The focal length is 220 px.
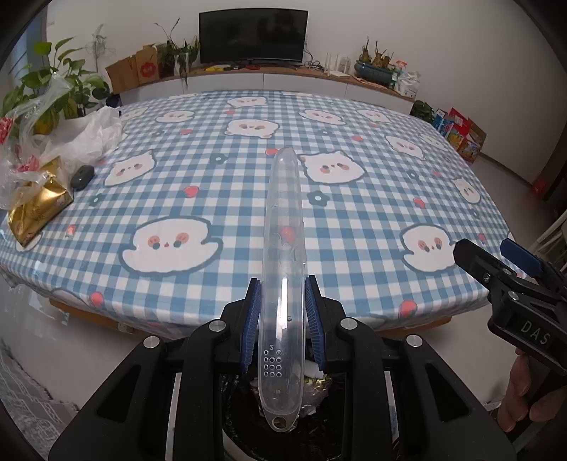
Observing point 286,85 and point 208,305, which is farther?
point 286,85

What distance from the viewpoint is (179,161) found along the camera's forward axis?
0.311 meters

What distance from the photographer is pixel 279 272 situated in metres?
0.141

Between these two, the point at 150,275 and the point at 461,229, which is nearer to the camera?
the point at 150,275

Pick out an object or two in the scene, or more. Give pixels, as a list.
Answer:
- clear case [284,270]
- gold pack [37,213]

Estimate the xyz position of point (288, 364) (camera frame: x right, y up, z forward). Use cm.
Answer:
(0.4, -7.8, 11.2)

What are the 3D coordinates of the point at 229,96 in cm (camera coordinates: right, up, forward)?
(-14.0, 36.7, 49.5)

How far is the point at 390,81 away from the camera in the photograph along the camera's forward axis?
1204 millimetres

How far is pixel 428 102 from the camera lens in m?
1.415

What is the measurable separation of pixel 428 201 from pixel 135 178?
48.4cm

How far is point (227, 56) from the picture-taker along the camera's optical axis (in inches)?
44.36

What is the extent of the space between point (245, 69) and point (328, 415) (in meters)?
1.732

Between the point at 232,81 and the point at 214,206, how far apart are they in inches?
53.84

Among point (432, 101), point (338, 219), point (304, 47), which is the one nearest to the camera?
point (338, 219)

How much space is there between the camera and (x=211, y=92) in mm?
522

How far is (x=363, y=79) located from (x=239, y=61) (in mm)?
903

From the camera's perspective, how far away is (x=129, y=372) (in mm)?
47

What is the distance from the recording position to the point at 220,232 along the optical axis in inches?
9.33
